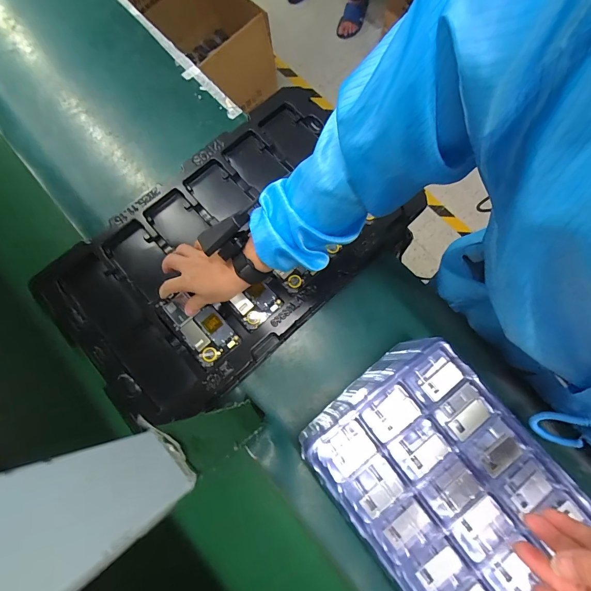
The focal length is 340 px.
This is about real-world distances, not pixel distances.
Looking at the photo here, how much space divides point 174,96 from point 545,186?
2.219 ft

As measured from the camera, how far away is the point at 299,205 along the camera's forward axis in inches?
14.15

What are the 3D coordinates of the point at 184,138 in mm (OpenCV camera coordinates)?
(-207, -293, 638)

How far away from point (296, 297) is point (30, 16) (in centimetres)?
85.4

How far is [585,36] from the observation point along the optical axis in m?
0.148

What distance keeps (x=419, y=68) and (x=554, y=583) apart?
1.203 feet

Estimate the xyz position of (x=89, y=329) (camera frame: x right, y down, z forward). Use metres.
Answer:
(-0.312, 0.052, 0.520)

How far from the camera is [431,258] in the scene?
1.342 meters

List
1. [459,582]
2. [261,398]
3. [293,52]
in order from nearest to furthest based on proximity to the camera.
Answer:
[459,582], [261,398], [293,52]

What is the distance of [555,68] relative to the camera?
0.166 m

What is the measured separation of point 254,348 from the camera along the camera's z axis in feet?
1.658

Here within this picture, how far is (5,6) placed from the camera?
2.334ft

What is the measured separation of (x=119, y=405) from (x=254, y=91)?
125.7 centimetres

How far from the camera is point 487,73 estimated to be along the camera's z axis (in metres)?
0.169

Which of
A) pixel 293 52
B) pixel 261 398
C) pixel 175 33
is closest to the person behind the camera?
pixel 261 398

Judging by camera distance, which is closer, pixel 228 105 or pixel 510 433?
pixel 510 433

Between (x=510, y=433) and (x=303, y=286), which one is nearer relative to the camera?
(x=510, y=433)

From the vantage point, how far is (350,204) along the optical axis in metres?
0.348

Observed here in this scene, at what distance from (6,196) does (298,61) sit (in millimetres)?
1438

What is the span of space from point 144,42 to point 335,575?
1.014m

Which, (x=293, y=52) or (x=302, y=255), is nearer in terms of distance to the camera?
(x=302, y=255)

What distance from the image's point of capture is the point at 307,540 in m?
0.544

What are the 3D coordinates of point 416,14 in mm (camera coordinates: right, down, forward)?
(71, -165, 201)
